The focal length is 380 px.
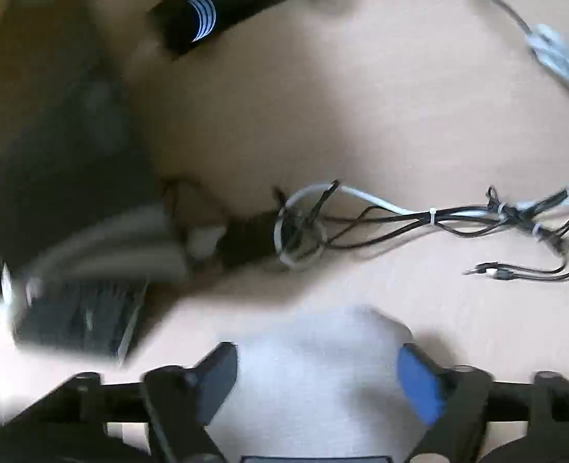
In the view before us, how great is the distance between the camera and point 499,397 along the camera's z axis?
0.07m

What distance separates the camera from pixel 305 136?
474 millimetres

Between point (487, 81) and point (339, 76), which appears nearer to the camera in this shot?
point (487, 81)

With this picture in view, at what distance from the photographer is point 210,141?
55.2 cm

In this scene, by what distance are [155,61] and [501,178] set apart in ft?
1.62

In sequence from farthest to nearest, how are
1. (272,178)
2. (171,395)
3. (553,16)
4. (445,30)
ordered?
1. (272,178)
2. (445,30)
3. (553,16)
4. (171,395)

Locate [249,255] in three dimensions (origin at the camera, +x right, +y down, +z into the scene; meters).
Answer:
(-0.048, 0.033, 0.534)

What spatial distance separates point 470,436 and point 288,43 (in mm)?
446

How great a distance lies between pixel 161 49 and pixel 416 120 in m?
0.38

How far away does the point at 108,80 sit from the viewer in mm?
327

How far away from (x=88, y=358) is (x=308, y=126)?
0.43 meters

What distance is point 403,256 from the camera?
1.330ft

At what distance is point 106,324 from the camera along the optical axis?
483 mm

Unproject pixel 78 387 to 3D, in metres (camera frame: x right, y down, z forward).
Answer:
(-0.051, 0.037, 0.080)

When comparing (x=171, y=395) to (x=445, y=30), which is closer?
(x=171, y=395)

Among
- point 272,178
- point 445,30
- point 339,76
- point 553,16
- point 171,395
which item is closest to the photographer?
point 171,395

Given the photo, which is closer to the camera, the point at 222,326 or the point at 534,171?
the point at 534,171

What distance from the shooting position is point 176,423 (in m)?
0.07

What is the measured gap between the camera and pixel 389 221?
45.2 centimetres

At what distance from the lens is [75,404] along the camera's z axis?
74 millimetres

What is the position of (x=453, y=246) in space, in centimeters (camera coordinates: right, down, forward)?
(17.8, 1.3, 38.3)

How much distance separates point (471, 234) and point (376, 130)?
0.15 metres

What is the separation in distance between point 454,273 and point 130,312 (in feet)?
1.32
